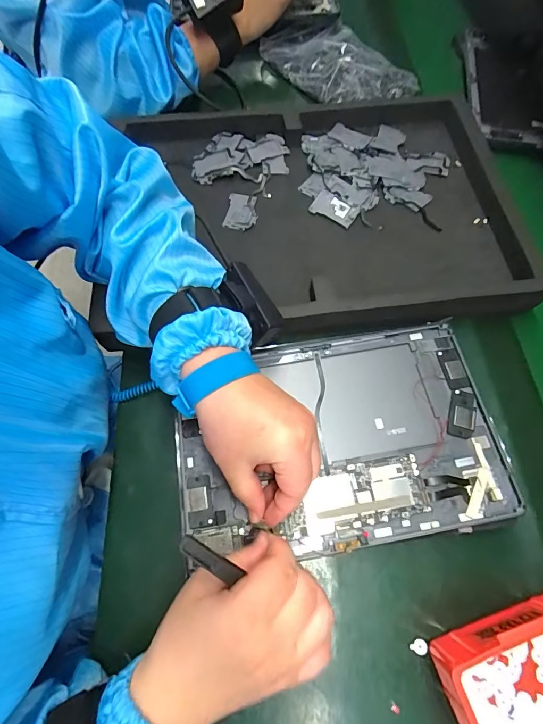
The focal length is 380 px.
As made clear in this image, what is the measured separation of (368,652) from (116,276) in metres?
0.331

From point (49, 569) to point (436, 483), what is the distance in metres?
0.268

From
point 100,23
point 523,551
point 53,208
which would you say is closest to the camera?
point 53,208

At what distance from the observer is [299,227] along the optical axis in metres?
0.413

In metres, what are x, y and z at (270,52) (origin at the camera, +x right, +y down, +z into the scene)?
(-0.001, -0.448, 0.537)

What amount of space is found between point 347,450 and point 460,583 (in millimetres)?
131

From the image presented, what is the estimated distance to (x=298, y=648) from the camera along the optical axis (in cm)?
22.2

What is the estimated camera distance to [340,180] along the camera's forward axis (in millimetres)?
425

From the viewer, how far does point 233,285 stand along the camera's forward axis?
0.309 m

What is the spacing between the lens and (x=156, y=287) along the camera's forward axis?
0.271m

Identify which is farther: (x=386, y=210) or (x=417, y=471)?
(x=386, y=210)

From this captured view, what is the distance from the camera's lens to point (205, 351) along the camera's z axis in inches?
10.17

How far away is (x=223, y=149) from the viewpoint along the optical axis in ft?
1.445

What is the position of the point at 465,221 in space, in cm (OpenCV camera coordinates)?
(21.2, -15.5, 40.9)

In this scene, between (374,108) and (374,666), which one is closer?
(374,666)

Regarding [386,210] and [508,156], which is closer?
[386,210]

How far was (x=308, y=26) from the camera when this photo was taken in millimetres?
544

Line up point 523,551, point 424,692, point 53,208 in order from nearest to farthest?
point 53,208 → point 424,692 → point 523,551

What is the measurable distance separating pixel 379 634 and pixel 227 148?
49.2cm

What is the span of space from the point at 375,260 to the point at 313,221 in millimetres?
84

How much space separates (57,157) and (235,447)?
0.211 metres

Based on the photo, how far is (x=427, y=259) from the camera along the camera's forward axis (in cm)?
37.4

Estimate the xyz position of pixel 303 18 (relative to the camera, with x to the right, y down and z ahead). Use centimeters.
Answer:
(4.8, -50.8, 54.8)
